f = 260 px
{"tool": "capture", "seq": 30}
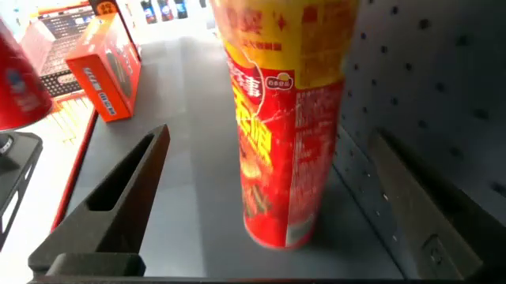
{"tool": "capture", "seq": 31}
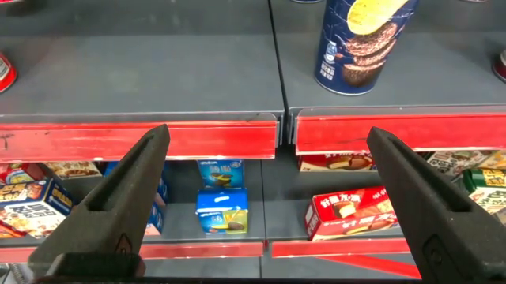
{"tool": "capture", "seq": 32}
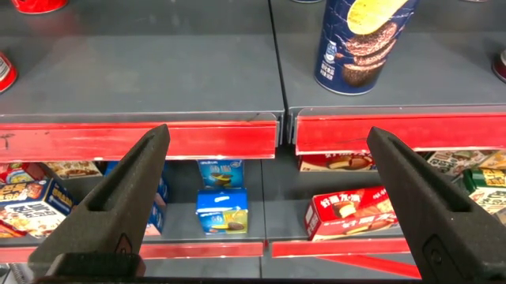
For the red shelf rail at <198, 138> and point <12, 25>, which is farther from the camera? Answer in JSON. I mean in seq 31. {"estimate": "point <12, 25>"}
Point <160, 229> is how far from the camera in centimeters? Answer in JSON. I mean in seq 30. {"estimate_cm": 26.1}
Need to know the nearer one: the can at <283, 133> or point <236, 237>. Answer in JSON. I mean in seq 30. {"estimate": "can at <283, 133>"}
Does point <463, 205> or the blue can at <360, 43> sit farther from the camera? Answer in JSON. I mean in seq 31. {"estimate": "blue can at <360, 43>"}
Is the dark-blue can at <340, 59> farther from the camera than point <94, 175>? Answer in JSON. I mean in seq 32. {"estimate": false}
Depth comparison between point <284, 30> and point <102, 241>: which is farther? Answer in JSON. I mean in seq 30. {"estimate": "point <284, 30>"}
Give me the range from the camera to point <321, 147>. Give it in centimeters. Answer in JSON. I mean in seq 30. {"estimate_cm": 14.5}
